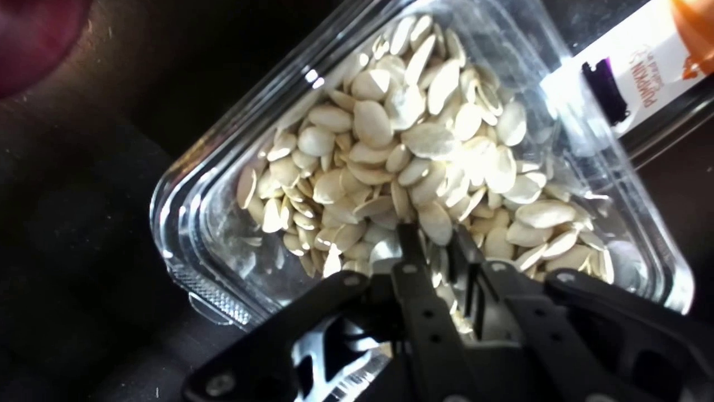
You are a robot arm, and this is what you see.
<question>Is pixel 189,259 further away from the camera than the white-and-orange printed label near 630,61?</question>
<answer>No</answer>
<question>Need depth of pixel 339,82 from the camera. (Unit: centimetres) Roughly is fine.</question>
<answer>14 centimetres</answer>
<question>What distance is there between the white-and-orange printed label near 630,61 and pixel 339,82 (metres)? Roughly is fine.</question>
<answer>0.15 metres</answer>
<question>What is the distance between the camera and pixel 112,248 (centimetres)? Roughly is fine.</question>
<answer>20 centimetres</answer>
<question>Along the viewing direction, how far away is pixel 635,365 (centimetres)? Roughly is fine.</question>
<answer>10 centimetres</answer>
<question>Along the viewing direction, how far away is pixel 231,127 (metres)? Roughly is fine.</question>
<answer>0.12 metres</answer>
